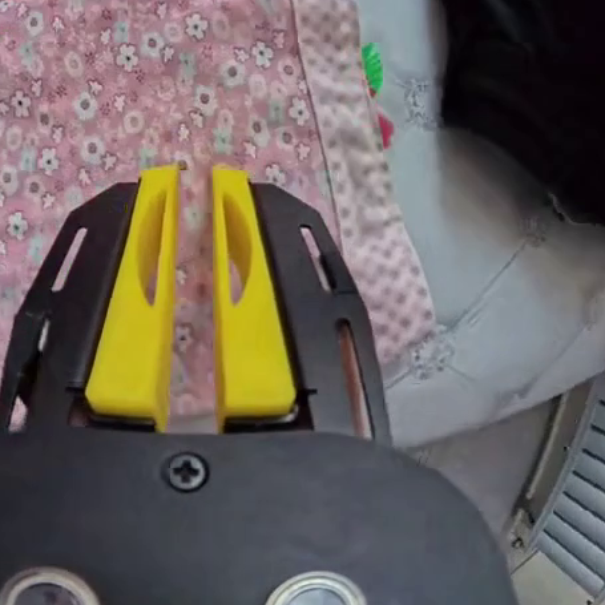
**Find the real distance, not the image one, between pixel <67, 311> and pixel <476, 208>.
(a) 9 cm
(b) 2 cm
(c) 19 cm
(d) 4 cm**
c

**Pixel <96, 293> is how far from the camera?
(a) 7 cm
(b) 11 cm**
a

**For this image, determine the depth of pixel <67, 311>.
(a) 50 cm
(b) 26 cm
(c) 7 cm
(d) 13 cm**
c

**How far is pixel <448, 287> from where the picture was taken?
(a) 19 cm
(b) 56 cm
(c) 32 cm**
a

